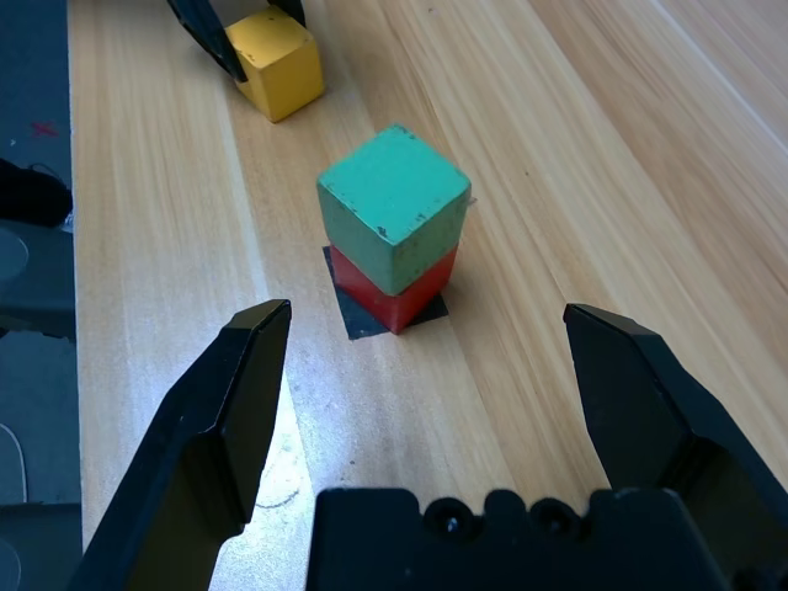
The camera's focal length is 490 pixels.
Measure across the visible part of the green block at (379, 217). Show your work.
Real span ≈ 5.4 cm
Endpoints: (344, 253), (441, 156)
Apparent span = sqrt((441 - 344)^2 + (253 - 156)^2) = 137 px
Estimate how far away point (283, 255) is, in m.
0.247
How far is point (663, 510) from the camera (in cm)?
6.0
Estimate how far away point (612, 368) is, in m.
0.106
